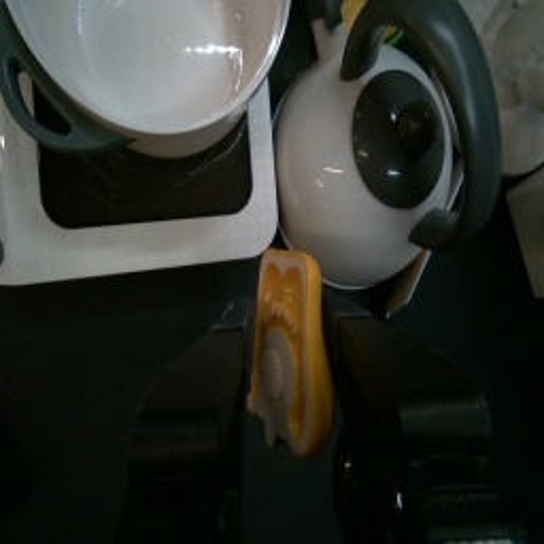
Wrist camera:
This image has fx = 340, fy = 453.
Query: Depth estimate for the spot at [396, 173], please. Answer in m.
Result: ~0.182 m
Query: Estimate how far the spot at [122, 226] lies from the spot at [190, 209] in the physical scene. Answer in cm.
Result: ~3.9 cm
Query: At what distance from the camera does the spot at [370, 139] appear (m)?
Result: ~0.183 m
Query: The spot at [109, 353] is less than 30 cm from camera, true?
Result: yes
